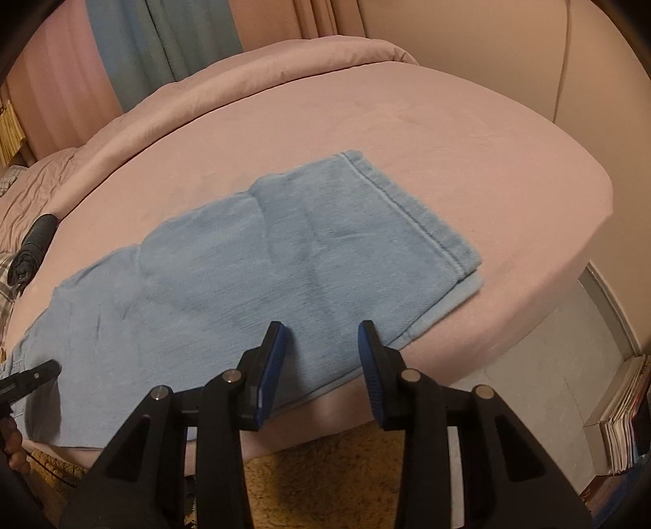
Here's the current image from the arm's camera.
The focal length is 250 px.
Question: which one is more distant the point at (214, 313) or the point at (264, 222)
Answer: The point at (264, 222)

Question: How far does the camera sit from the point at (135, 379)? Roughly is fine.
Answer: 11 cm

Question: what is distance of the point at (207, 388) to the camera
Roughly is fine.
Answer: 7 cm

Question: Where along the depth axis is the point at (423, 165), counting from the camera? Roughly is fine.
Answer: 19 cm

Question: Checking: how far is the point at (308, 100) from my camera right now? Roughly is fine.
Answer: 35 cm

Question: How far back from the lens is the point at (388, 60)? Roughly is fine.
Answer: 52 cm

